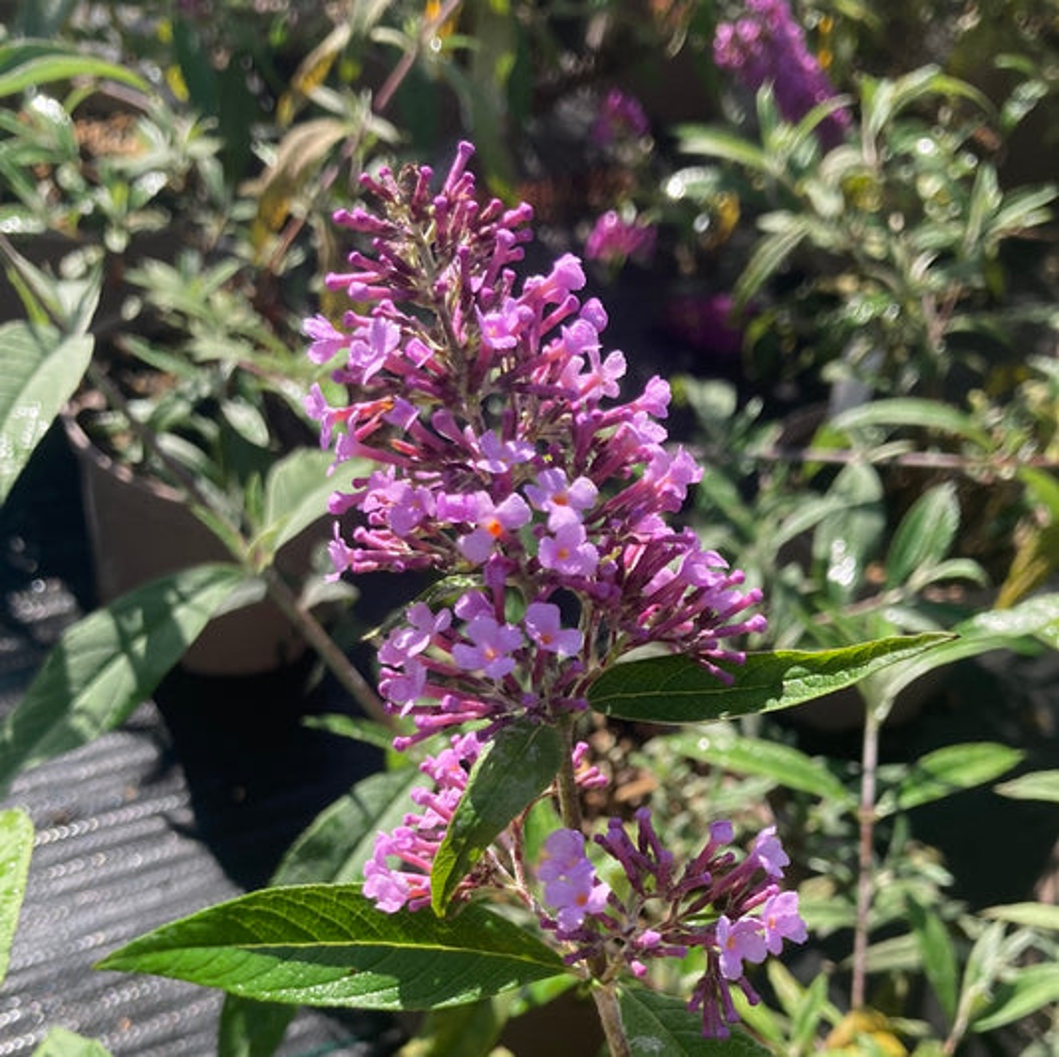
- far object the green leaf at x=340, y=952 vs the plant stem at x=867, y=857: the plant stem
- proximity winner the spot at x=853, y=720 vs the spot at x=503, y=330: the spot at x=503, y=330
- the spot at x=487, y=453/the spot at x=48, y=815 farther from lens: the spot at x=48, y=815
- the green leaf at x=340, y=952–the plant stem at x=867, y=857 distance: 207 millimeters
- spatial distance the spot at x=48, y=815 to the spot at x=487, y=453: 380 millimeters
